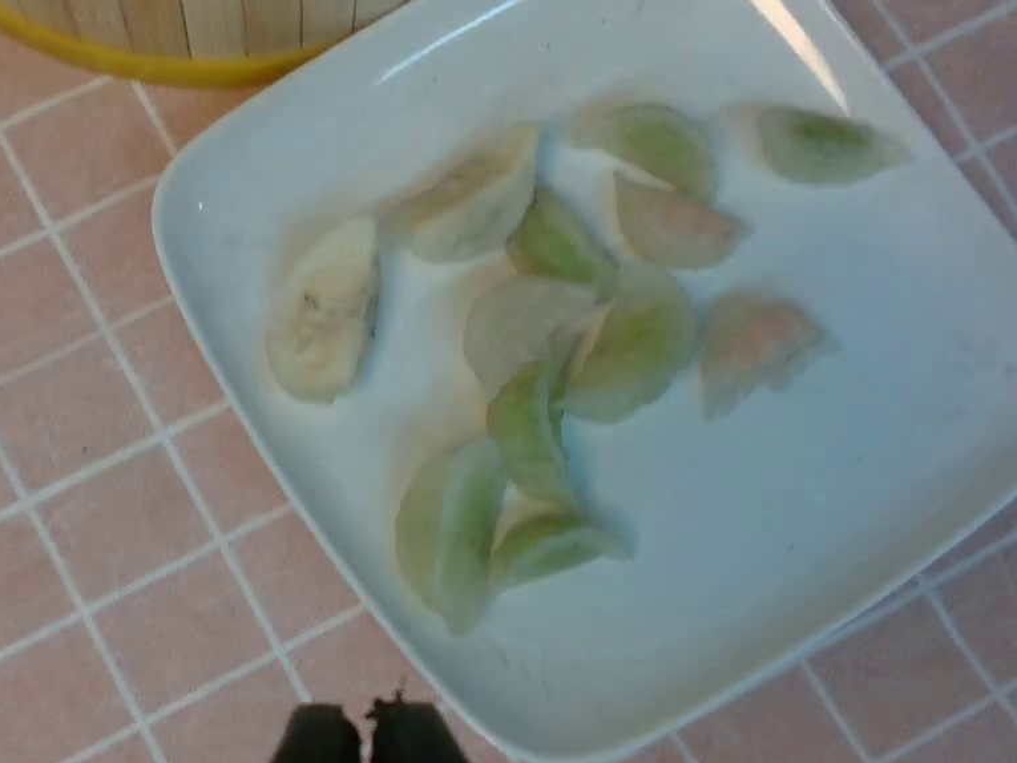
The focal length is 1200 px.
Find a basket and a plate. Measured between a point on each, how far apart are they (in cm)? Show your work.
Basket: at (161, 41), depth ~ 37.5 cm
Plate: at (789, 503), depth ~ 38.2 cm
Gap across the image ~ 24.5 cm
Depth gap = 38.2 - 37.5 = 0.7 cm
Distance = sqrt(gap across the image**2 + depth gap**2) = sqrt(24.5**2 + 0.7**2) = 24.5 cm
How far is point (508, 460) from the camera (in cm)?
36.1
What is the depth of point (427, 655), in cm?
35.6
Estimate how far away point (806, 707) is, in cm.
37.7
